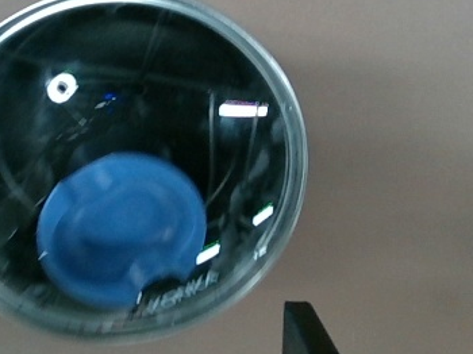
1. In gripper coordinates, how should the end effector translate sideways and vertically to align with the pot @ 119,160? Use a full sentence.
To center the pot @ 119,160 on the tool axis, the gripper moves 0.008 m left and 0.039 m up.
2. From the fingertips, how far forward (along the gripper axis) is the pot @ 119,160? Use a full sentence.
Counting only the direction the gripper points, the pot @ 119,160 is ahead of the jaw tips by 0.051 m.
